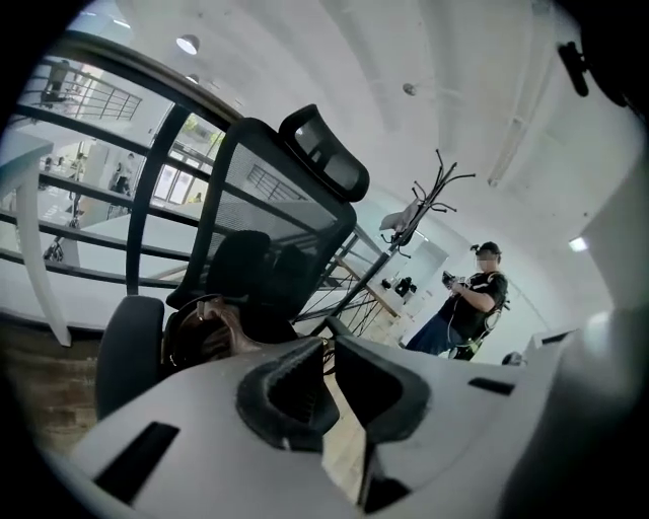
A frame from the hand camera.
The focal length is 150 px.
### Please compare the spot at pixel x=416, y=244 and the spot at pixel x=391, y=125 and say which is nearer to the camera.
The spot at pixel x=391, y=125.

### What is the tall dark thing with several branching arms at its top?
A coat stand

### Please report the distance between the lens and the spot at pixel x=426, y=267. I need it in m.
3.88 m.

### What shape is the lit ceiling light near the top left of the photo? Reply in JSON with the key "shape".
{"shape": "round"}

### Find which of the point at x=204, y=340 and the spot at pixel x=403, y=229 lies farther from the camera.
The spot at pixel x=403, y=229.

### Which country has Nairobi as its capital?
Nairobi is the capital of Kenya.

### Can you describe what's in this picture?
A tilted wide-angle view from a gripper shows a bright white indoor space with an office chair by a railing, a coat stand, and a person in a cap holding a device.

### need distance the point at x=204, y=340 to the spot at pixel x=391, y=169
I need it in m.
3.94 m.

